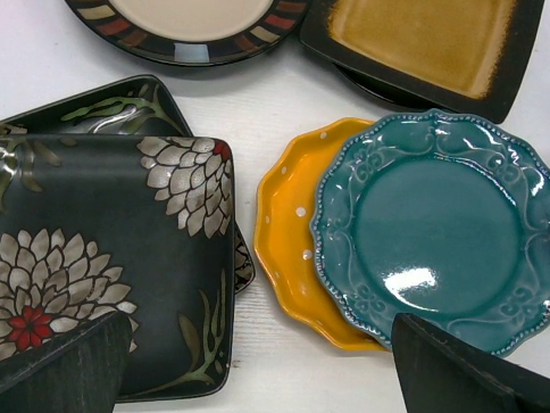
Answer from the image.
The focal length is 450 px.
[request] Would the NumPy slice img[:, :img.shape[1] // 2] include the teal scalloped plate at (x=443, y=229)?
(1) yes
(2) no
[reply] 2
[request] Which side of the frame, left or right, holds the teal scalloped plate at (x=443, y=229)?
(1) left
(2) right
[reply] 2
